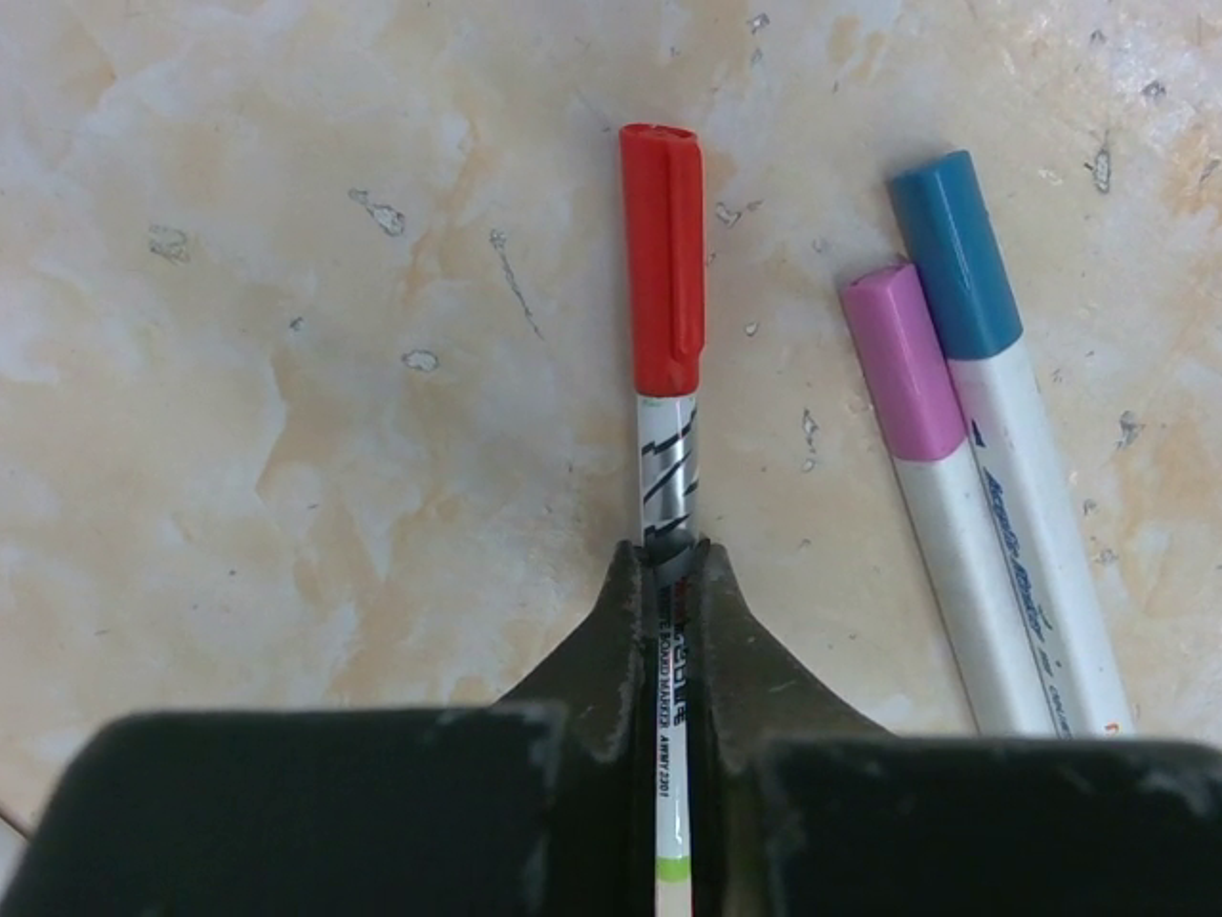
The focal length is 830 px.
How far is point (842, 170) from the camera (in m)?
0.13
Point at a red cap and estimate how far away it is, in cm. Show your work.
Location: (661, 163)
Edge pixels: (659, 127), (676, 396)
Span in the image = √((676 − 659)² + (396 − 127)²) = 270 px
Actual span ≈ 4.0 cm
Distance = focal length × actual span ÷ span in the image = 830 × 4.0 ÷ 270 = 12.3 cm
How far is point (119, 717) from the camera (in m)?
0.17
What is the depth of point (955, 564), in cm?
14.0
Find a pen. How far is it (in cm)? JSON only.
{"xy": [936, 199], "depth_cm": 12.2}
